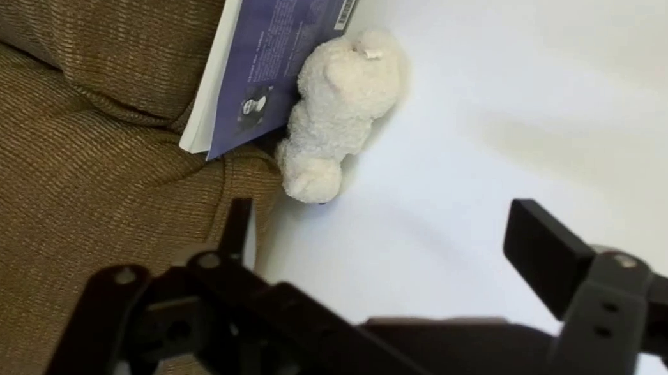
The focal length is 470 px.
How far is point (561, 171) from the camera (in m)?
0.381
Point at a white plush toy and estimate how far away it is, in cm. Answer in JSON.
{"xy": [351, 69], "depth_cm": 40.4}
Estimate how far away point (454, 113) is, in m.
0.435
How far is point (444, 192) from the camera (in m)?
0.437
